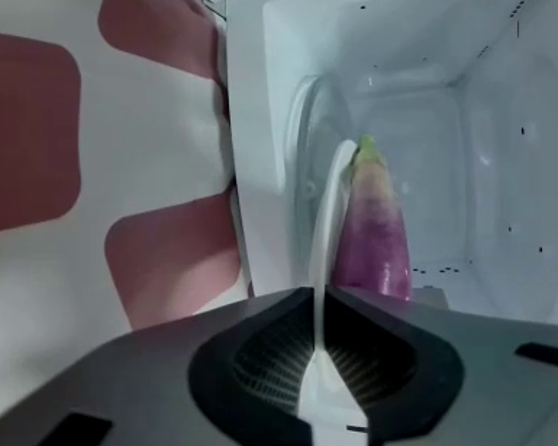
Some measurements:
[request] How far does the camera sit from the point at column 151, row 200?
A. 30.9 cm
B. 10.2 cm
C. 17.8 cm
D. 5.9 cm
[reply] B
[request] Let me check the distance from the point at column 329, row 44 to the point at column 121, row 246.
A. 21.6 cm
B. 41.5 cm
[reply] A
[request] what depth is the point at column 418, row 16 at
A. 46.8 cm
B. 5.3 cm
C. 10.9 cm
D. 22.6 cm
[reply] C
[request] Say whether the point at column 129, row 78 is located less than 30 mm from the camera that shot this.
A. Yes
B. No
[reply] B
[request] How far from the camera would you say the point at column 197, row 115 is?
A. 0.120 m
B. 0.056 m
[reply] A
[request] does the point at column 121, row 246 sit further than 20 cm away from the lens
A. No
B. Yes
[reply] A
